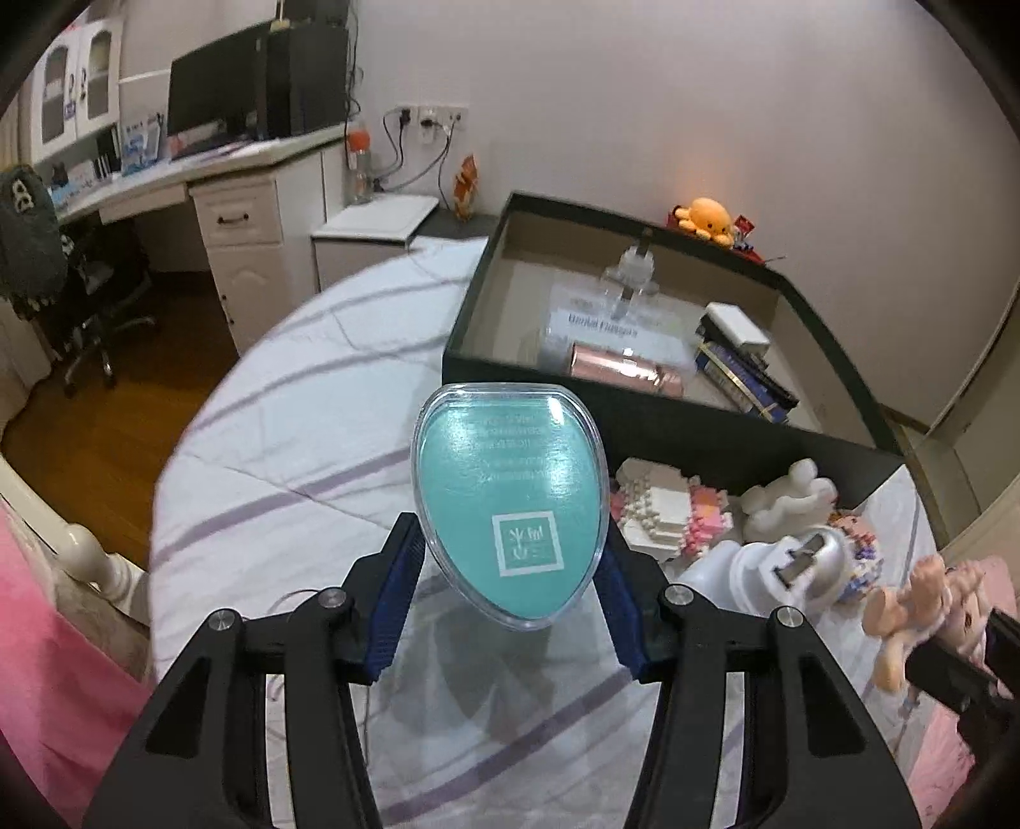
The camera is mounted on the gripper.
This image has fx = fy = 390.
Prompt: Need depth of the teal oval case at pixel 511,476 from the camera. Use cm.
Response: Approximately 10.0 cm

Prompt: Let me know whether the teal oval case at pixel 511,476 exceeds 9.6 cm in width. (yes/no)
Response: No

